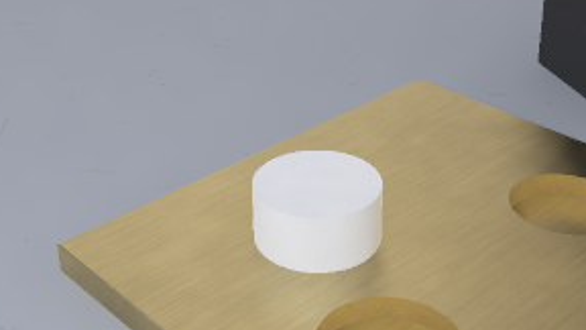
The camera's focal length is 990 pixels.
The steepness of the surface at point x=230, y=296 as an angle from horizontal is 0°.
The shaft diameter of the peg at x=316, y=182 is 0.042 m.
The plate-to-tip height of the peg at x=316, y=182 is 0.020 m.
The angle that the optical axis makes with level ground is 30°.
